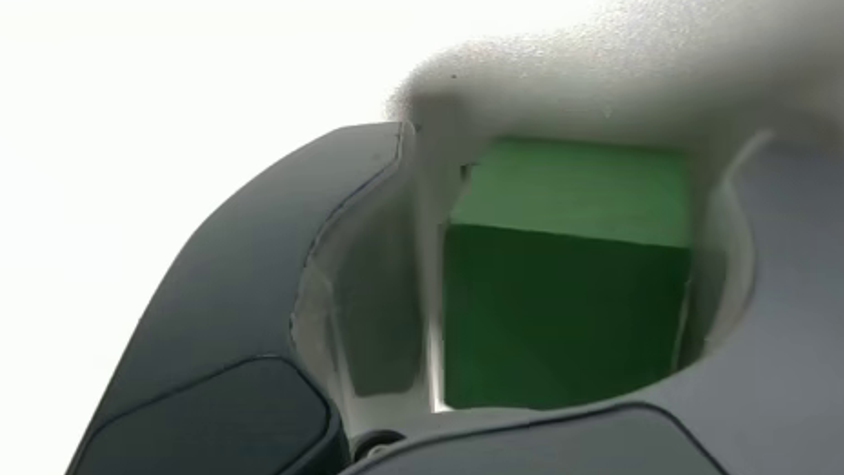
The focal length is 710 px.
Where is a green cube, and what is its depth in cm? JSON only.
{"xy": [562, 273], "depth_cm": 11.2}
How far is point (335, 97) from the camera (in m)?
0.15
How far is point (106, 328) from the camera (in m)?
0.21
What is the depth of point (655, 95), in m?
0.14
